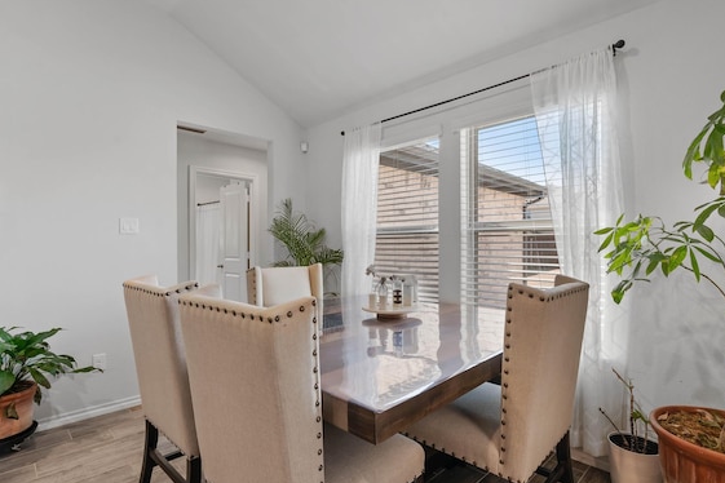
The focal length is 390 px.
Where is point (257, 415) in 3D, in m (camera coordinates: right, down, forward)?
(-0.24, 0.41, 0.91)

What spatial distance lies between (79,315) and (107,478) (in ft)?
4.03

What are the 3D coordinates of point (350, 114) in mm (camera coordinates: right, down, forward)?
(-106, -1213, 3726)

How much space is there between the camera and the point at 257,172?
17.0 feet

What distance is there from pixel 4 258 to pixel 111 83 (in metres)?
1.40

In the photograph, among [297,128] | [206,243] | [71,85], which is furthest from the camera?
[206,243]

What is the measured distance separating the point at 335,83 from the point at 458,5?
134 cm

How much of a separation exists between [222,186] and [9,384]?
387 centimetres

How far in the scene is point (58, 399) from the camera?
266 centimetres

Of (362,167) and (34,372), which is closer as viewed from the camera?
(34,372)

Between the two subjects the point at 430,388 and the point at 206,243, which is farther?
the point at 206,243

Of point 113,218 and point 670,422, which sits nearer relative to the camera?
point 670,422

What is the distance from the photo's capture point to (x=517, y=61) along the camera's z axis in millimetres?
2543

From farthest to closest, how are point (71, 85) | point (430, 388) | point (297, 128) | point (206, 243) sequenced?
point (206, 243) → point (297, 128) → point (71, 85) → point (430, 388)

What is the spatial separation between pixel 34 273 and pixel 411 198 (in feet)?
8.94

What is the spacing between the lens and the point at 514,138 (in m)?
2.67

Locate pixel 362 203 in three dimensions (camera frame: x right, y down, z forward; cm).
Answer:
(0, -34, 348)

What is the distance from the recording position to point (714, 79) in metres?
1.81

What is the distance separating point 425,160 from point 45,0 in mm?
2848

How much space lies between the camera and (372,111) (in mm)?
3517

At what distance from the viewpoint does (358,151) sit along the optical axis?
3536 mm

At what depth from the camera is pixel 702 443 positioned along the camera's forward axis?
1365 mm

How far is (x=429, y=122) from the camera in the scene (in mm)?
3079
